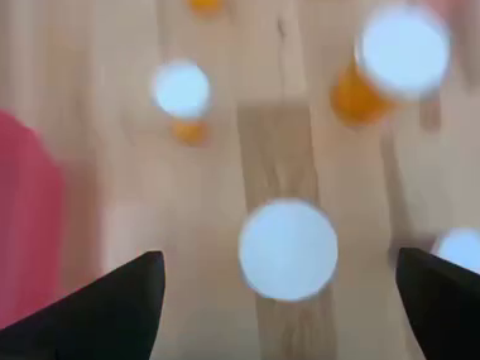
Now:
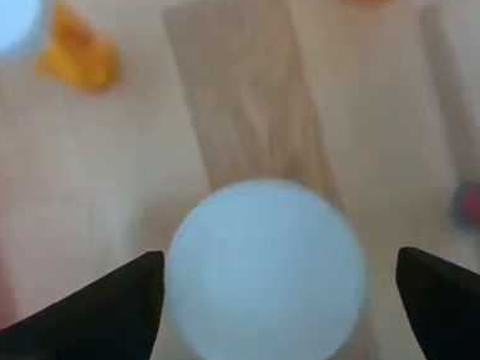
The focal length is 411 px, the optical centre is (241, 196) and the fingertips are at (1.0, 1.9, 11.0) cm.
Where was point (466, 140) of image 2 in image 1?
[402, 214]
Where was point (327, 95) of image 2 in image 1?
[325, 174]
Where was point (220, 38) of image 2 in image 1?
[268, 130]
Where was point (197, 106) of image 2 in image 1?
[247, 166]
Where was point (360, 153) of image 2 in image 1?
[340, 210]
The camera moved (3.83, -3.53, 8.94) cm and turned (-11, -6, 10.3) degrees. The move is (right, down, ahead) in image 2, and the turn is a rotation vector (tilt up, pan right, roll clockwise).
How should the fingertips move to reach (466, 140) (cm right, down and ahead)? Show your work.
In image 1: (402, 214)
Lens distortion: small
With the camera's turn undone = (402, 214) rotated by (11, 6, -10.3) degrees = (451, 99)
Disparity in y = 99 − 140 = -41 px
Pixels from centre = 99 − 196 = -97 px
Depth = (focal length × move down − pixels from centre × move ahead) ÷ disparity = (411 × (-3.53) − (-97) × 8.94) ÷ (-41) = (-1450.83 − (-867.18)) ÷ (-41) = -583.65 ÷ (-41) = 14.2 cm
Right of the camera = (x − centre x) × depth ÷ focal length = (466 − 241) × 14.2 ÷ 411 = 7.8 cm
Down from the camera = (y − centre y) × depth ÷ focal length = (140 − 196) × 14.2 ÷ 411 = -1.9 cm
Offset = (right, down, depth) − fingertips = (7.8, -1.9, 14.2) − (1.0, 1.9, 11.0) = (6.8, -3.8, 3.2) cm
Would the fingertips close on that exact spot? no
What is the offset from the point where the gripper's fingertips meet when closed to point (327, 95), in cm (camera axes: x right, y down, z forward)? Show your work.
In image 1: (325, 174)
Lens distortion: small
With the camera's turn undone = (325, 174) rotated by (11, 6, -10.3) degrees = (361, 72)
Disparity in x = 361 − 327 = 34 px
Pixels from centre = 361 − 241 = 120 px
Depth = (focal length × move right − pixels from centre × move ahead) ÷ disparity = (411 × 3.83 − 120 × 8.94) ÷ 34 = (1574.13 − 1072.8) ÷ 34 = 501.33 ÷ 34 = 14.7 cm
Right of the camera = (x − centre x) × depth ÷ focal length = (327 − 241) × 14.7 ÷ 411 = 3.1 cm
Down from the camera = (y − centre y) × depth ÷ focal length = (95 − 196) × 14.7 ÷ 411 = -3.6 cm
Offset = (right, down, depth) − fingertips = (3.1, -3.6, 14.7) − (1.0, 1.9, 11.0) = (2.1, -5.5, 3.7) cm
Would the fingertips close on that exact spot? no
